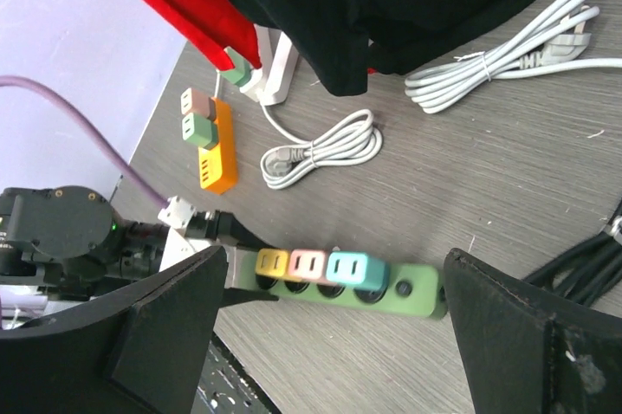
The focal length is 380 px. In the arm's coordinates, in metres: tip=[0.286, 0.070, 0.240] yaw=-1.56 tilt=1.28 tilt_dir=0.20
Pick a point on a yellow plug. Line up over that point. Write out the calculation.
Yellow plug: at (274, 258)
Where the gripper would land: (473, 305)
Offset right in the picture: about -0.172 m
Offset up in the picture: about 0.050 m
Picture right, in the arm's axes = (cos(yaw), sin(yaw)) = (cos(-1.56), sin(-1.56)) = (0.011, -1.000)
Picture up, in the arm's axes = (-sin(yaw), cos(yaw)) = (1.000, 0.011)
Move = offset right * picture right + offset up * picture up = -0.172 * (0.011, -1.000) + 0.050 * (1.000, 0.011) = (0.048, 0.173) m
New position = tip + move = (0.286, 0.070) + (0.048, 0.173) = (0.334, 0.243) m
Length of the move = sqrt(0.048^2 + 0.173^2) = 0.180 m
Lined up to begin with (within 0.02 m)? 0.180 >= 0.02, so no
